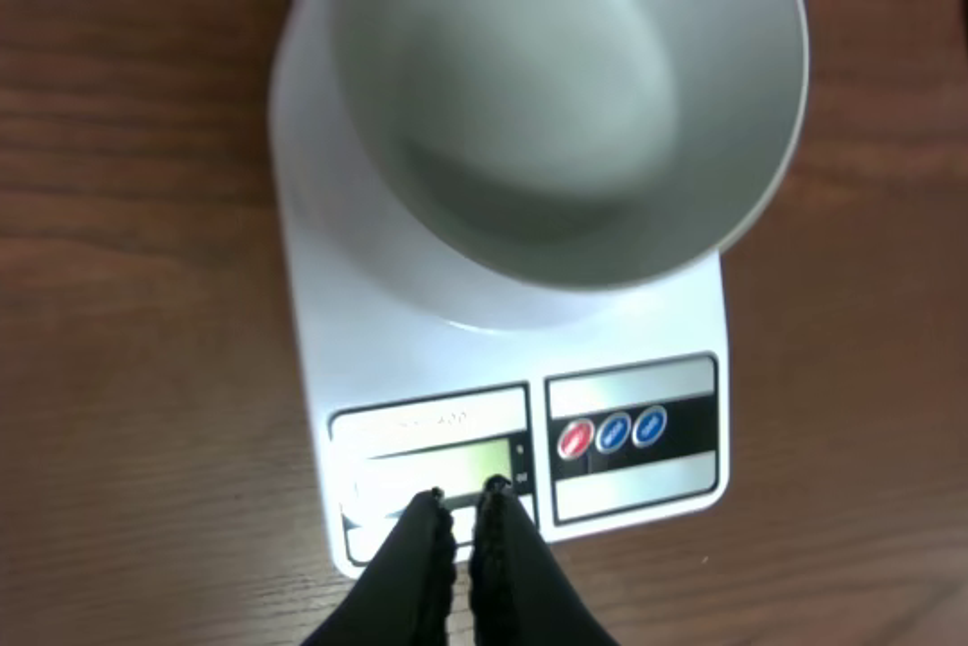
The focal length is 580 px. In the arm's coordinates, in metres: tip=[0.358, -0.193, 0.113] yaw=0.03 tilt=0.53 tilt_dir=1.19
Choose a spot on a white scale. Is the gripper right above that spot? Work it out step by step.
White scale: at (483, 375)
Going straight down, the gripper lands at: (396, 431)
Gap right in the image: about 0.029 m
Gap up in the image: about 0.018 m
Image right, in the arm's axes = (cos(yaw), sin(yaw)) = (cos(0.03), sin(0.03)) = (1.000, 0.030)
Image up, in the arm's axes = (-sin(yaw), cos(yaw)) = (-0.030, 1.000)
Move = gap right * image right + gap up * image up = 0.029 * (1.000, 0.030) + 0.018 * (-0.030, 1.000) = (0.028, 0.019) m
Goal = tip + move = (0.358, -0.193) + (0.028, 0.019) = (0.386, -0.174) m
Length of the move = sqrt(0.028^2 + 0.019^2) = 0.034 m
Lined up (within 0.02 m)? 0.034 >= 0.02, so no
